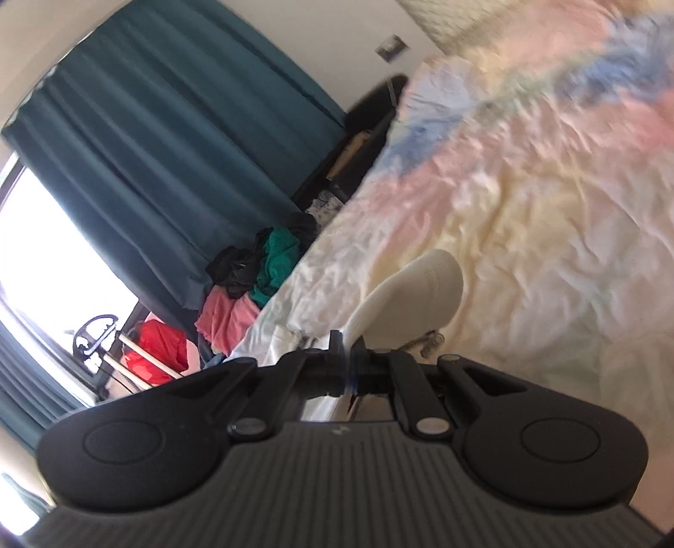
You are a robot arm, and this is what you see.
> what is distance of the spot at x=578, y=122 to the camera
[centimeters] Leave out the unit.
30.5
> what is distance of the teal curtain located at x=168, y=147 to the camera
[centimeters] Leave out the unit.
141.4
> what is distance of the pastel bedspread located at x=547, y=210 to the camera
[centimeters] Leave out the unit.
29.4
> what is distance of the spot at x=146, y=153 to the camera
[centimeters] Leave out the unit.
135.7
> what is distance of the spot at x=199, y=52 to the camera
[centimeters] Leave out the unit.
140.2
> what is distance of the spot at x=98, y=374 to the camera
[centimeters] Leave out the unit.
137.1
